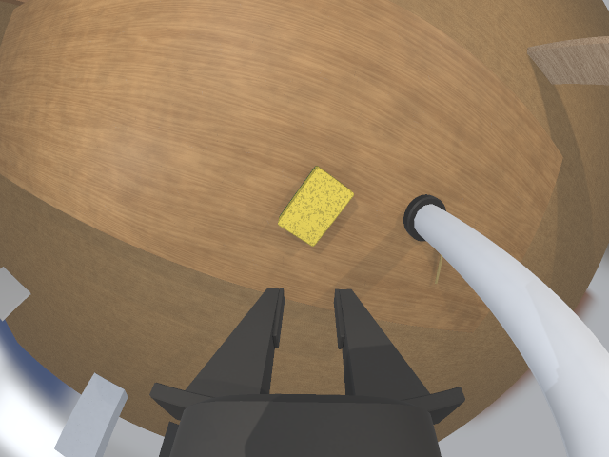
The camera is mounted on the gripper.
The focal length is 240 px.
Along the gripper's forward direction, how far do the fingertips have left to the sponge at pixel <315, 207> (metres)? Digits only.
0.260
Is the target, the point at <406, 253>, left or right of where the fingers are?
right
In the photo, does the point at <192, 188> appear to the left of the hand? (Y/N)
Y
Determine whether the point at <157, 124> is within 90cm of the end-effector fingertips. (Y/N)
Y
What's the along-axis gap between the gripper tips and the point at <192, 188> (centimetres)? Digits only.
28.4
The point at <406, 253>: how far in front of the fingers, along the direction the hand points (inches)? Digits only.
11.8
